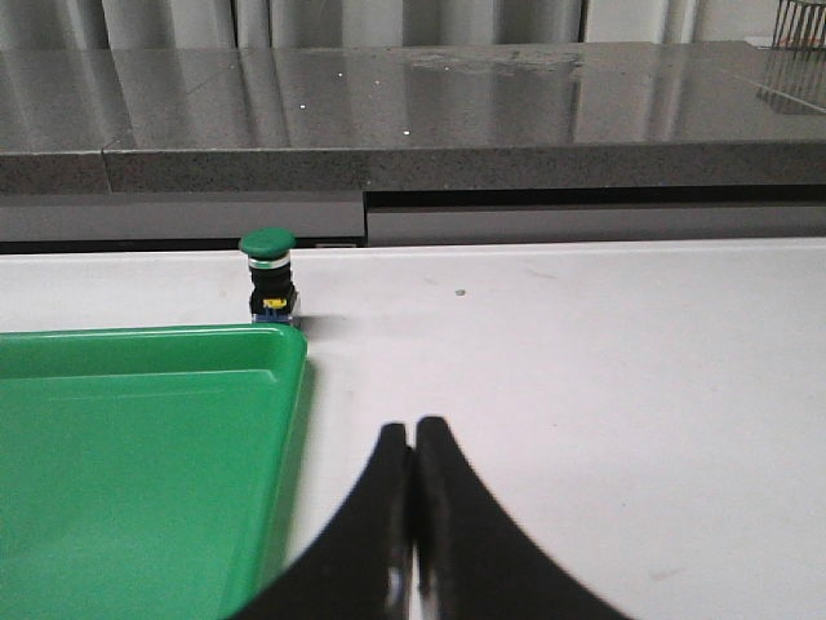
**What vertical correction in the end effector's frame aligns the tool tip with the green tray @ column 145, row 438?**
down by 14 cm

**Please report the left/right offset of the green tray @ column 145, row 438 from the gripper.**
left by 16 cm

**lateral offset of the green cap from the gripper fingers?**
left by 10 cm

